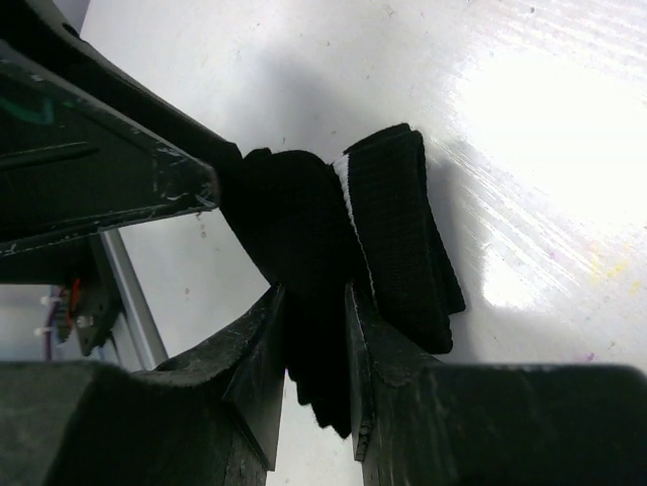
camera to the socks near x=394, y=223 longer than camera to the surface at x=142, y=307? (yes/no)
no
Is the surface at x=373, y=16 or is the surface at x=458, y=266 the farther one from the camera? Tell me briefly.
The surface at x=373, y=16 is deeper.
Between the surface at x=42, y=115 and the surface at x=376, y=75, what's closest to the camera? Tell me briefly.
The surface at x=42, y=115, I think.
